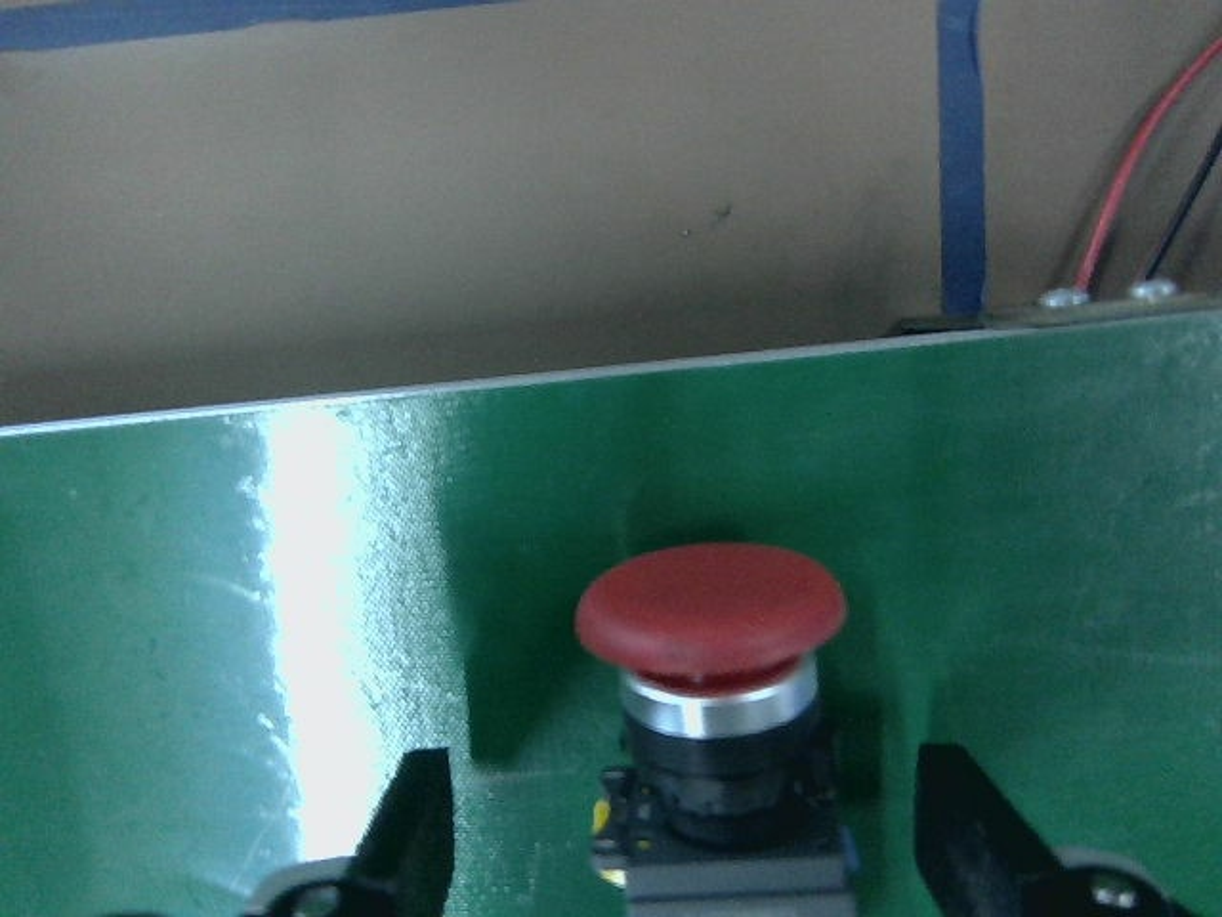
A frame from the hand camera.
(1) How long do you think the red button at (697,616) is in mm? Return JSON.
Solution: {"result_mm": 41}
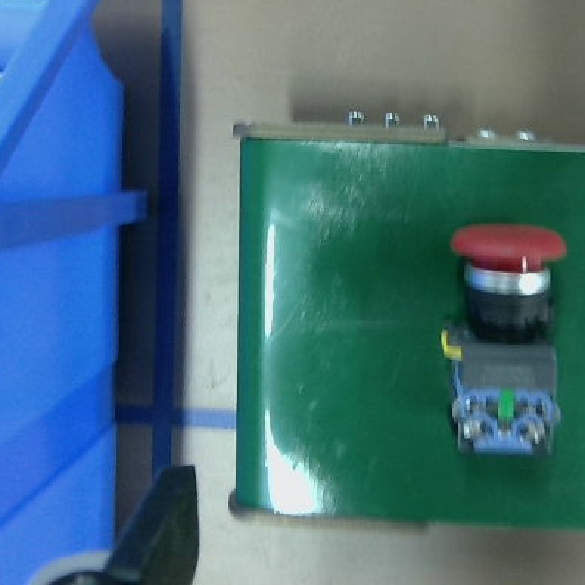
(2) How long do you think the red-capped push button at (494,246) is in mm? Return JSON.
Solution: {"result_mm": 41}
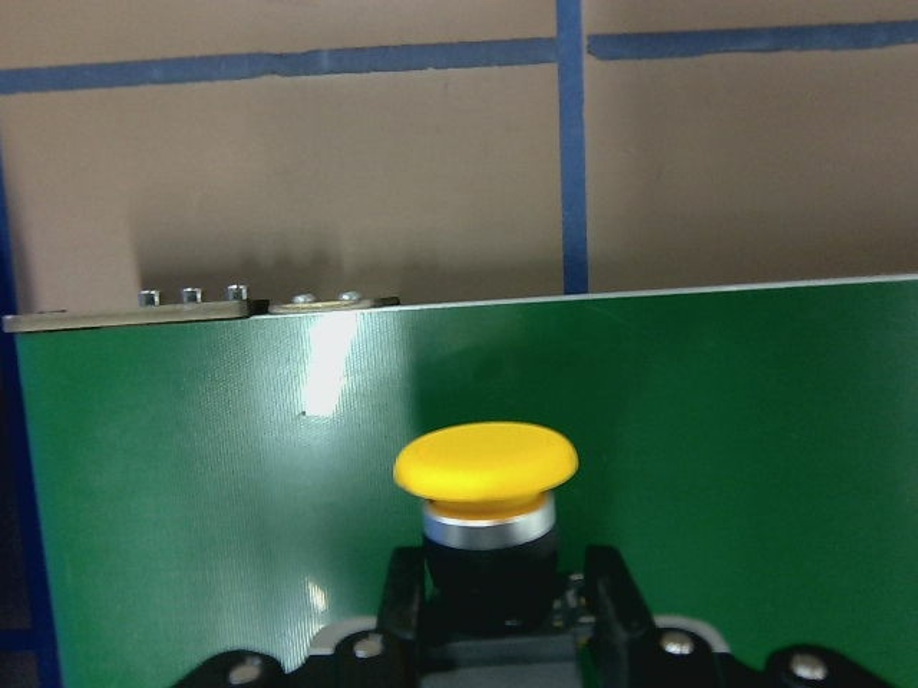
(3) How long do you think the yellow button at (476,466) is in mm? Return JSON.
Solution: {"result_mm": 39}
